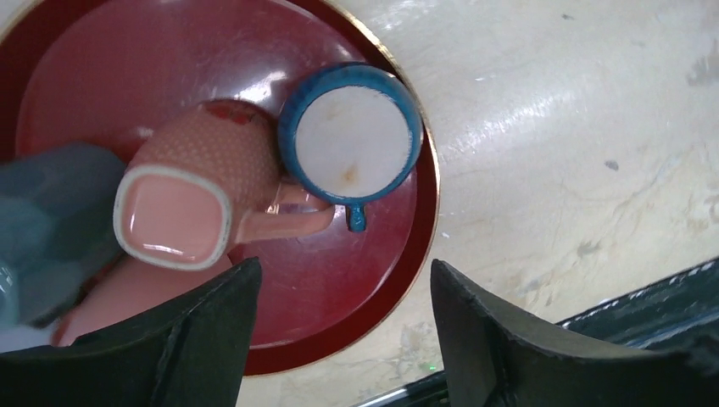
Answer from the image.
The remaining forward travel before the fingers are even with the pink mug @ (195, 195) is 29 mm.
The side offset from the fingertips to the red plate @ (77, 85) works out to 176 mm left.
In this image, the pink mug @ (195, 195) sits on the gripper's left.
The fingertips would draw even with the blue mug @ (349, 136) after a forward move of 79 mm.
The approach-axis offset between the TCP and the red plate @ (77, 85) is 131 mm.
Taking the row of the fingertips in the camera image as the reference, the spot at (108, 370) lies below it.
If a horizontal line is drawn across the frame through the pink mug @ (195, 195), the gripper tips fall below it.
